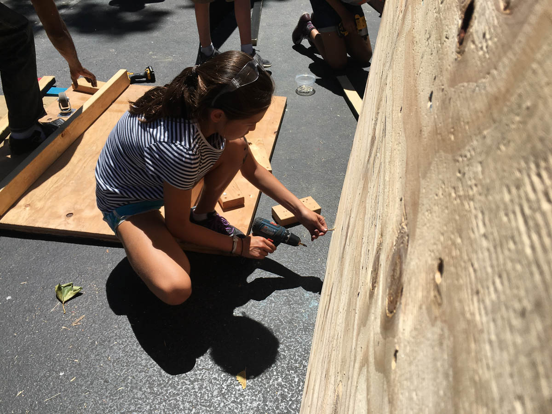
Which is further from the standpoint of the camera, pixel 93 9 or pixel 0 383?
pixel 93 9

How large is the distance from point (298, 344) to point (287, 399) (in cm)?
26

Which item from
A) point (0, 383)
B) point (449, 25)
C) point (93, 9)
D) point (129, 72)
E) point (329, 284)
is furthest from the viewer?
point (93, 9)

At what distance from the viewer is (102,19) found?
5410mm

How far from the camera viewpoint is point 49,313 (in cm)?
204

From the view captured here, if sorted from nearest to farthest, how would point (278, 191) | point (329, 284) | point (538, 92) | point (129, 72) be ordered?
1. point (538, 92)
2. point (329, 284)
3. point (278, 191)
4. point (129, 72)

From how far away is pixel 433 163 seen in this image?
33 cm

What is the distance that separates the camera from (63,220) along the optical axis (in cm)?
245

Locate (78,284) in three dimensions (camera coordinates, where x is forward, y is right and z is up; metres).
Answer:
(2.17, -1.03, -0.40)

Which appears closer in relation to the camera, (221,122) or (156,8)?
(221,122)

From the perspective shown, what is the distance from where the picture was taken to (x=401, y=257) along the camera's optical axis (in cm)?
38

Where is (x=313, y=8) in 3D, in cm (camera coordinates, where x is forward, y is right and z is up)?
(456, 41, 217)

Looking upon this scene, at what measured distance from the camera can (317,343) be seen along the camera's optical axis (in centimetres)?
116

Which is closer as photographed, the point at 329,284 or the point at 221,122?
the point at 329,284

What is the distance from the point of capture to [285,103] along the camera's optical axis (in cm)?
364

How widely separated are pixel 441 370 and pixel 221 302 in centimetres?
192

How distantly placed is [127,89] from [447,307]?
387 centimetres

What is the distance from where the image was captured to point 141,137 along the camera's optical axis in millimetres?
1835

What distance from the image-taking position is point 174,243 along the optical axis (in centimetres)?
202

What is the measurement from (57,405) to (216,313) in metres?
0.74

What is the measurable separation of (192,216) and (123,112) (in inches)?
57.9

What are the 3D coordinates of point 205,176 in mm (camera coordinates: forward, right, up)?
(2252, -378, 165)

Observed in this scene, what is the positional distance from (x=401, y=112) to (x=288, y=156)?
8.50ft
